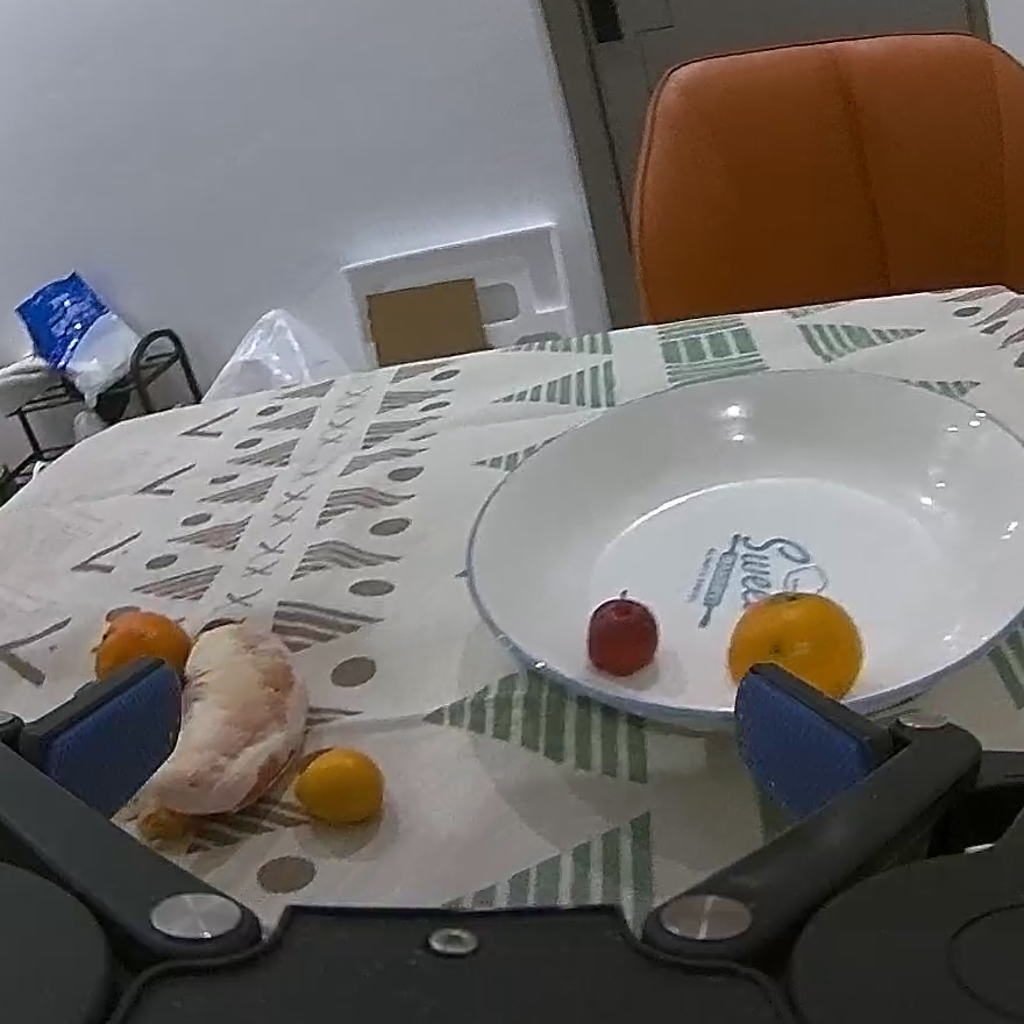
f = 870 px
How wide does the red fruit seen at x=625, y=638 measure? 2.4 centimeters.
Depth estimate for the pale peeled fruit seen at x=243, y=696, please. 28.3 centimeters.
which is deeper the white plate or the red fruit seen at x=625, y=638 The white plate.
